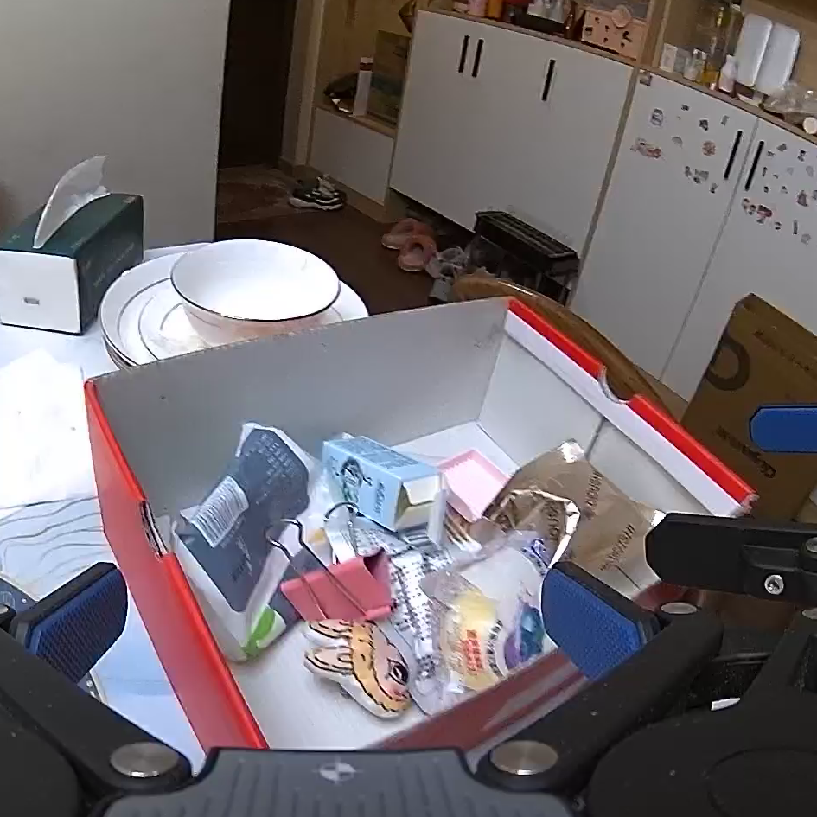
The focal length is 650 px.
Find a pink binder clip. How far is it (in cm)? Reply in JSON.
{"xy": [343, 586], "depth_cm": 30.0}
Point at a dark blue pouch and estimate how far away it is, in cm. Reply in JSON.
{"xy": [248, 504], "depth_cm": 30.1}
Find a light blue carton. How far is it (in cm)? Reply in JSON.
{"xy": [378, 482], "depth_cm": 34.4}
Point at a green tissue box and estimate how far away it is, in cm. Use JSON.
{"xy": [67, 262], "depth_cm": 46.4}
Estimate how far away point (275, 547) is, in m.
0.31
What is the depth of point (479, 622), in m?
0.27
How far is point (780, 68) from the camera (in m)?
1.39
